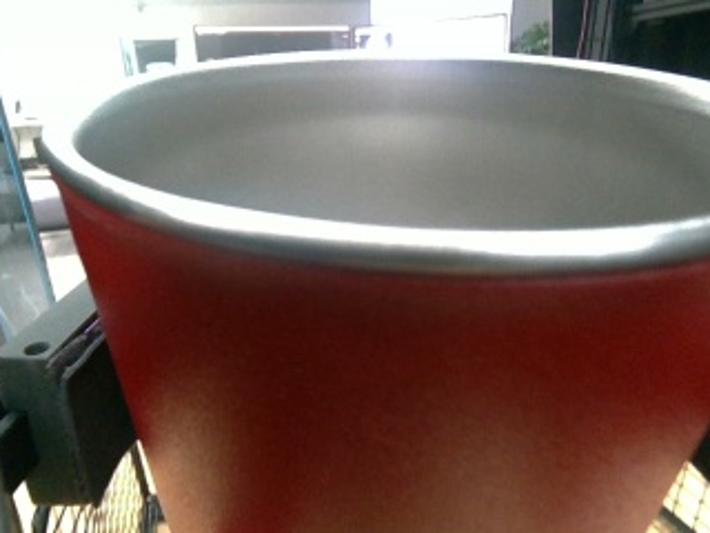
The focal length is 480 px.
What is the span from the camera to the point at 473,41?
1.83 meters

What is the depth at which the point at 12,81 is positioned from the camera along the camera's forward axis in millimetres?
2983

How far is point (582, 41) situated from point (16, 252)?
179.9cm

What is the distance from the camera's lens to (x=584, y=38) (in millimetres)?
1327

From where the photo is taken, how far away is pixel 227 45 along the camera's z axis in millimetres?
1891

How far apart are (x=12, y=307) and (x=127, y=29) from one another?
261.2cm

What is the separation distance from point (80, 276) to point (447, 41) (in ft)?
7.21

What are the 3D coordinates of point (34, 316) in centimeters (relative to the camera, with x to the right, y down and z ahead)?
(-108.0, 16.8, 156.4)

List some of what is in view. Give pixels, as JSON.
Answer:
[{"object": "cup", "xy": [440, 367]}]

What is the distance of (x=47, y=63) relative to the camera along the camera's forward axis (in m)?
3.08

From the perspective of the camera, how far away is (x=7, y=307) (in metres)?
1.36

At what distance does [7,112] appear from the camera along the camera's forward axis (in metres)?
1.54

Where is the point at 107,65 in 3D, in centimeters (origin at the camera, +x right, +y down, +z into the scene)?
(-173.9, -141.2, 328.6)

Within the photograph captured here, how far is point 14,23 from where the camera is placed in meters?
2.92

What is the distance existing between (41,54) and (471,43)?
2.84 meters
